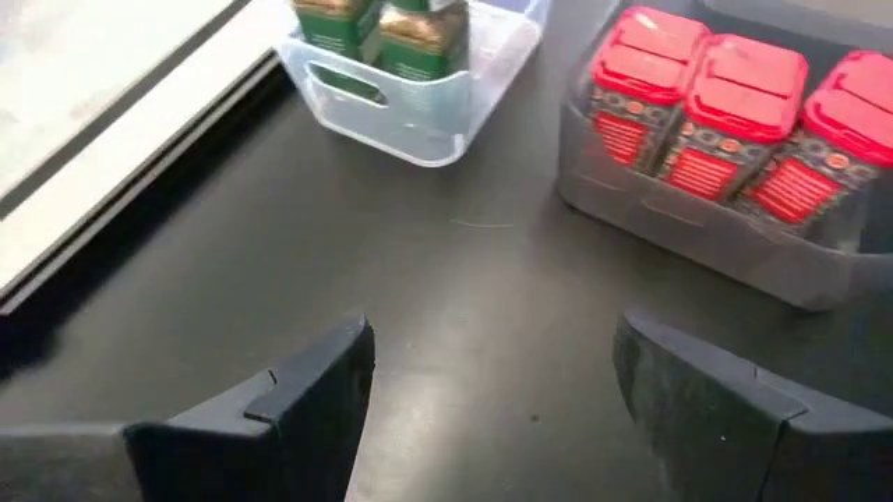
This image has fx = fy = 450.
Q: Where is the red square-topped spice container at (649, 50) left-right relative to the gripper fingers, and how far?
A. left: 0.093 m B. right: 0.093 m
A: B
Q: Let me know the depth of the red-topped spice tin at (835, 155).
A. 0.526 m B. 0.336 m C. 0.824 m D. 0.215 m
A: D
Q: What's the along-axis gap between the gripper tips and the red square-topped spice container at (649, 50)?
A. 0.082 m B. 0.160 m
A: B
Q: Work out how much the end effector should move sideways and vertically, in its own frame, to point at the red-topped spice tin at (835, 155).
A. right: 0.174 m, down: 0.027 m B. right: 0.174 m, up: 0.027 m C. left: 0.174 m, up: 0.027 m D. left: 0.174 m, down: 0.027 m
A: B
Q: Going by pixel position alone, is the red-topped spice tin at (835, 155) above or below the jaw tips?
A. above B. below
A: A
